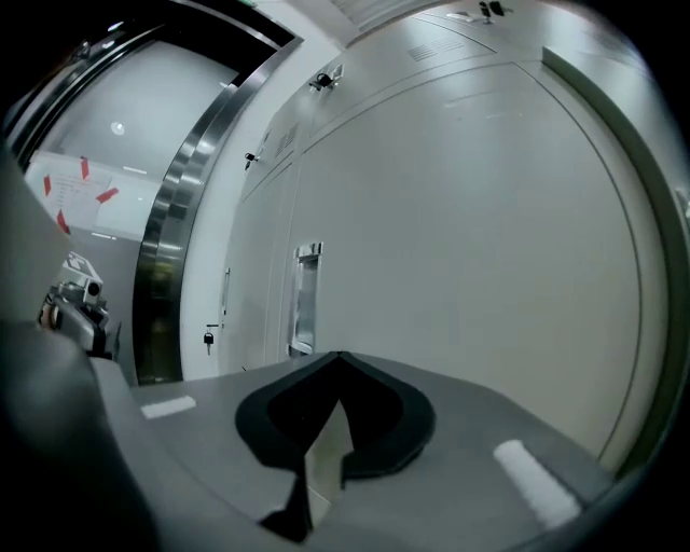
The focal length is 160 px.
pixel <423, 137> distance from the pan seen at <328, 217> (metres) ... not in frame
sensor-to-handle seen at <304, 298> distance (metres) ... 0.144
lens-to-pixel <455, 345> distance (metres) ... 0.068
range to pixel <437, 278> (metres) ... 0.079
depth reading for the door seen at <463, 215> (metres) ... 0.074
